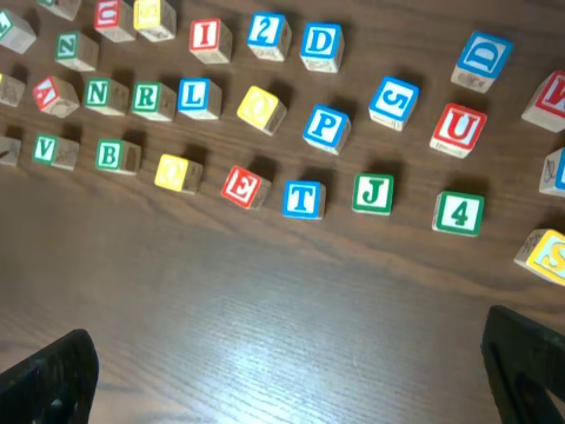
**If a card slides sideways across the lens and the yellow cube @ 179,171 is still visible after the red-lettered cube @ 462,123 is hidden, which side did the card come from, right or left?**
Right

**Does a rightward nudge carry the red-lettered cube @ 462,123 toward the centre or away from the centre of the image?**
Away from the centre

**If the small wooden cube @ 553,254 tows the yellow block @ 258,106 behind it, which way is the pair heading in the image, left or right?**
Right

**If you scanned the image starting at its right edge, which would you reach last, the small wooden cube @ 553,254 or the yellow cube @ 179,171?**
The yellow cube

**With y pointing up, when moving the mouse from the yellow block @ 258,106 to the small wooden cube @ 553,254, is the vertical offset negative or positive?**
Negative

